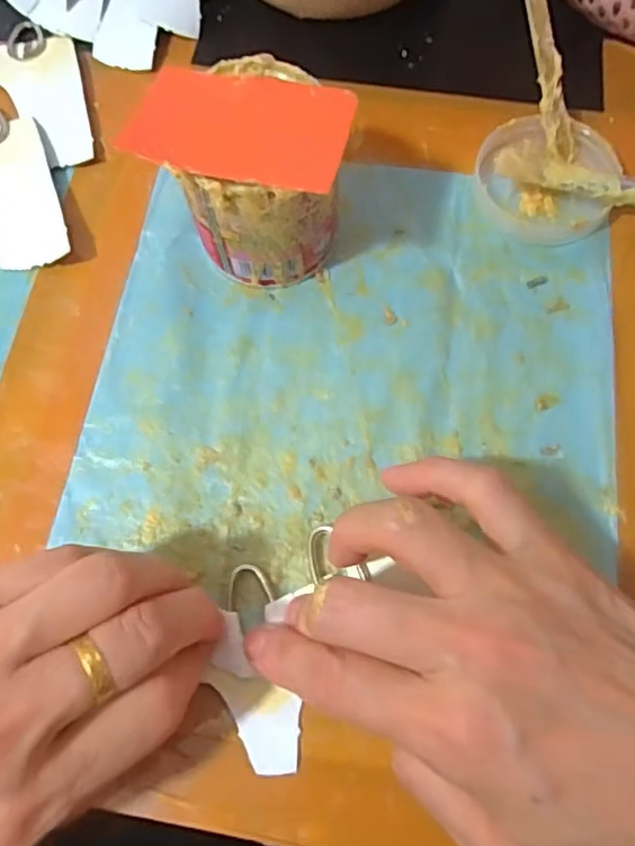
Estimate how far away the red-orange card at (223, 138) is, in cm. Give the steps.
Edges: (130, 116), (346, 145)
True size ~ 8.2 cm
Size in the image = sqrt((346 - 130)**2 + (145 - 116)**2) = 218 px
Focal length ~ 650 px
Depth = focal length * true size / size in the image = 650 * 8.2 / 218 = 24.4 cm
